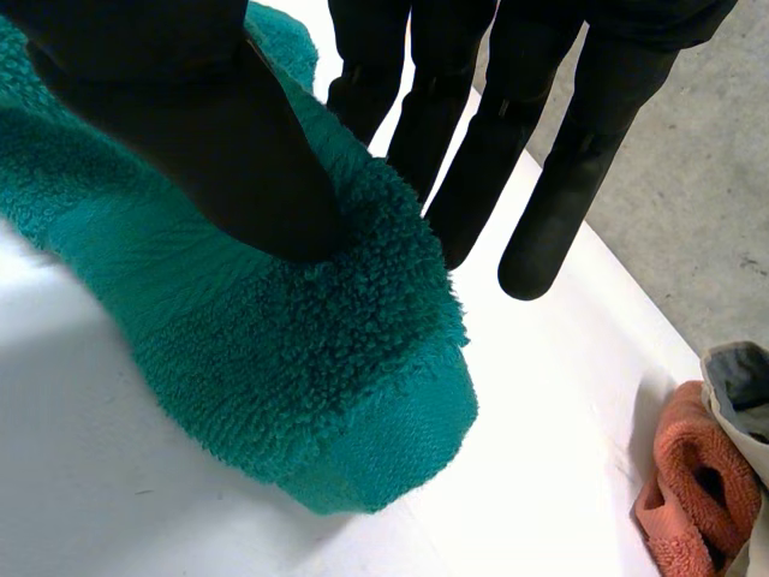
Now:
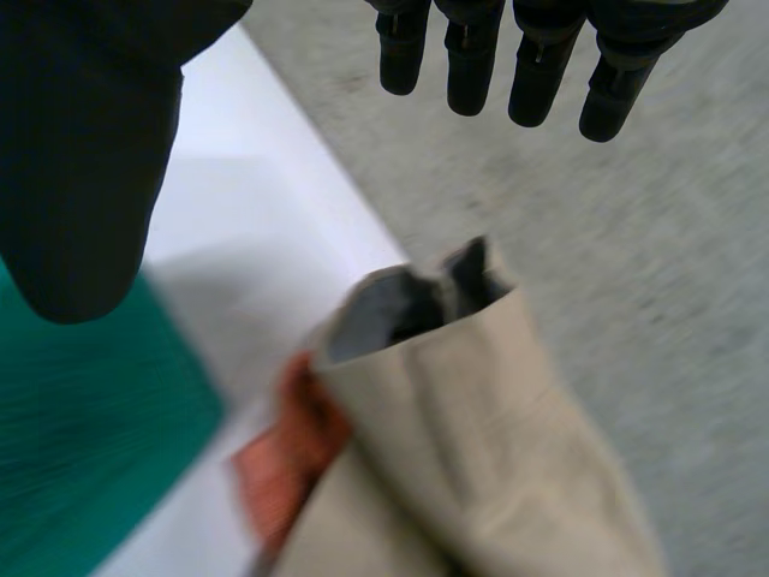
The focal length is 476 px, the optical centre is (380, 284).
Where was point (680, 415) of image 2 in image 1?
out of view
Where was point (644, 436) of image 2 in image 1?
out of view
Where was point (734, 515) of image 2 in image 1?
out of view
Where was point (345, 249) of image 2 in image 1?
[619, 314]
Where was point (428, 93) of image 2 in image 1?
[689, 157]
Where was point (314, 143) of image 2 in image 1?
hidden
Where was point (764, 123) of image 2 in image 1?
out of view
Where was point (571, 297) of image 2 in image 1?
out of view
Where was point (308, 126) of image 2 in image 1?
hidden
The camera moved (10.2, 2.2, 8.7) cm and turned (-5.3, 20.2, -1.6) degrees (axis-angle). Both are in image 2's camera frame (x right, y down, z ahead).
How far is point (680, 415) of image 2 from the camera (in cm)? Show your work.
Same point in image 1: out of view, so can't triangulate
Depth ≈ 56.5 cm
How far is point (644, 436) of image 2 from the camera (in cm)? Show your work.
Same point in image 1: out of view, so can't triangulate
Depth ≈ 58.2 cm
